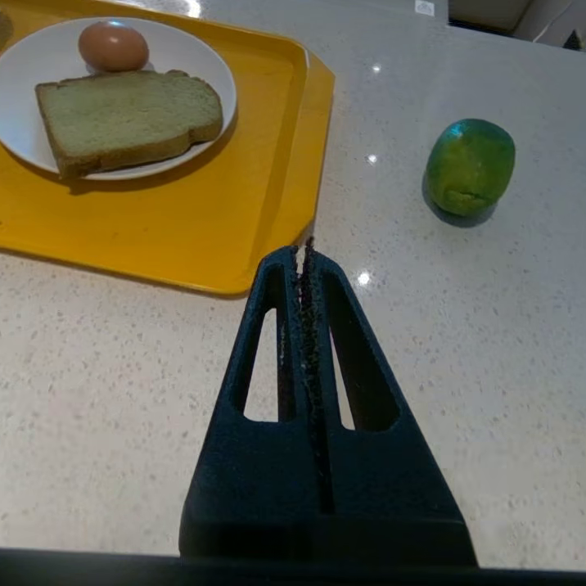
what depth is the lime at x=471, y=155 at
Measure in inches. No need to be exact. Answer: Its depth is about 14 inches.
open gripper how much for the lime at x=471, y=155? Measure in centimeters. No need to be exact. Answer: 6 centimeters, roughly.
